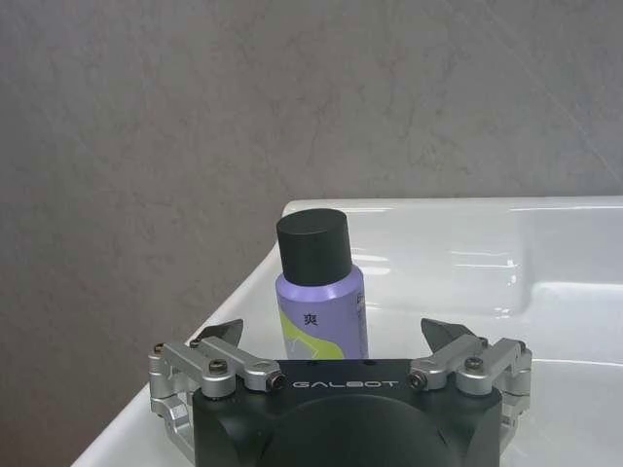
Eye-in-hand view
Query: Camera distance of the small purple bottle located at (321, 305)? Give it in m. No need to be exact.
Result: 0.17 m from the camera.
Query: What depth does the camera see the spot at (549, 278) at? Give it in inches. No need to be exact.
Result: The depth is 13 in.
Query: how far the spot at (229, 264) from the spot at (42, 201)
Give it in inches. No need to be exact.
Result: 11 in or so.
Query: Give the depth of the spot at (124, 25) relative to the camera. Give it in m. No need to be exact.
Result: About 0.36 m from the camera.
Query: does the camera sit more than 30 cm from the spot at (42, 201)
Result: Yep.
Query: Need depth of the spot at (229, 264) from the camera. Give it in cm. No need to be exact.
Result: About 45 cm from the camera.
